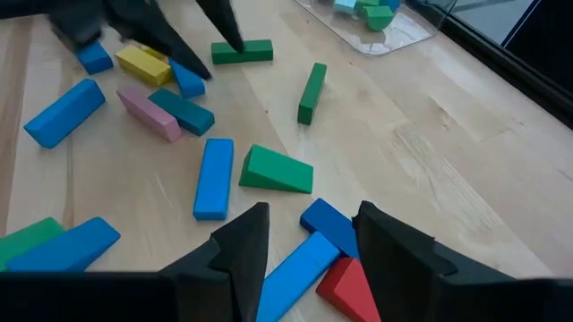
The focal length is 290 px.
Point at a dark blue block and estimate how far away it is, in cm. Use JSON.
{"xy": [323, 219], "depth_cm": 22.5}
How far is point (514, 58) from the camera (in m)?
0.361
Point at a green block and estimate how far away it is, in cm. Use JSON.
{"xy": [273, 171], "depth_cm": 24.6}
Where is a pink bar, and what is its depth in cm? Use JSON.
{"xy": [141, 107], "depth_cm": 27.4}
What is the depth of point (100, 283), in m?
0.034
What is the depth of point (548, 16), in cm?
115.4
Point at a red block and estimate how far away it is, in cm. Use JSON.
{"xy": [343, 289], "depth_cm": 18.6}
